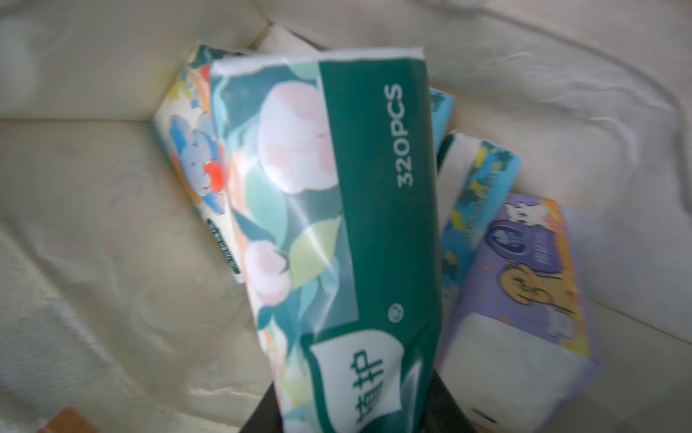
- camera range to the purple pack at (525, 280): 14.5 cm
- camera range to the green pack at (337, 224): 5.9 cm
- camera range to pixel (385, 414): 6.3 cm
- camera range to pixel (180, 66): 15.8 cm
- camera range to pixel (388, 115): 6.0 cm
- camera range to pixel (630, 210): 15.8 cm
